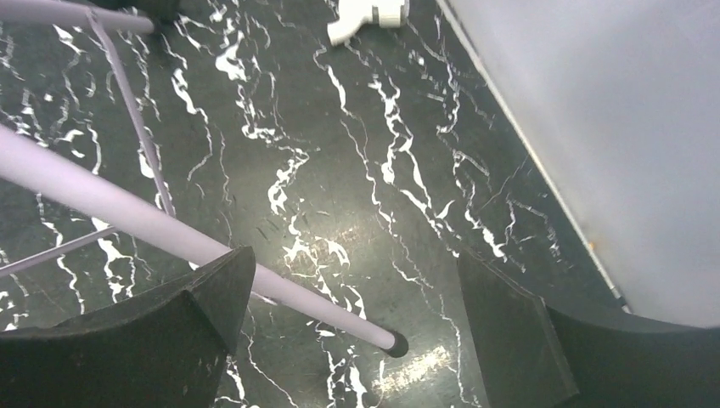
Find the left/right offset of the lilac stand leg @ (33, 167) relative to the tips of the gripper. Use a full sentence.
To line the gripper up with the lilac stand leg @ (33, 167), it needs to move 9.4 centimeters left.
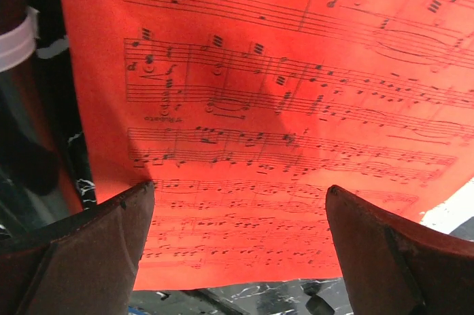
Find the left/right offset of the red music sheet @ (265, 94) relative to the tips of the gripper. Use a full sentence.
To line the gripper up with the red music sheet, it needs to move 1.2 centimeters right.
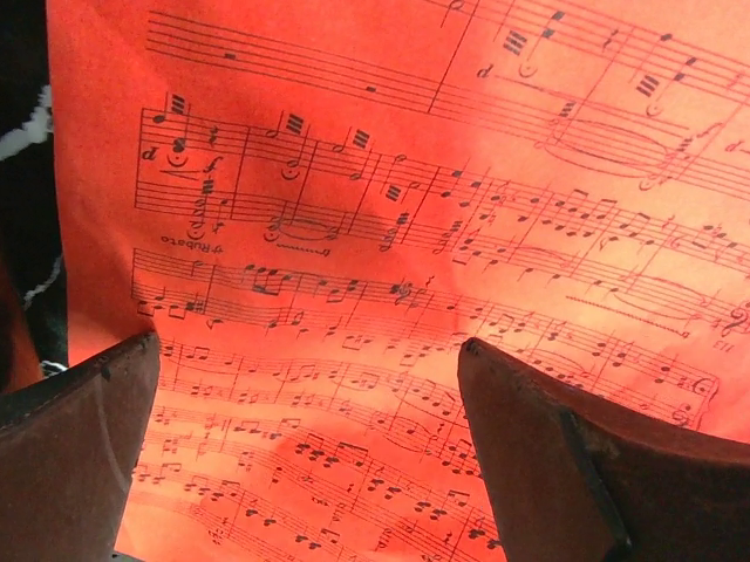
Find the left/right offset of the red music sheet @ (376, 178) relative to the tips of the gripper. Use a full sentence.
To line the gripper up with the red music sheet, it needs to move 1.6 centimeters right.
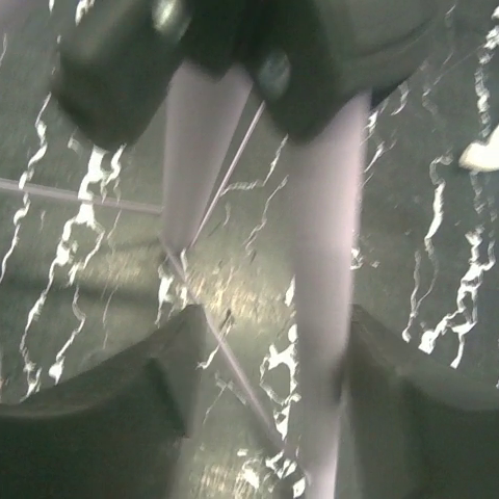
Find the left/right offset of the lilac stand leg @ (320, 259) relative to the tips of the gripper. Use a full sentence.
To line the gripper up with the lilac stand leg @ (320, 259), it needs to move 1.6 centimeters right.
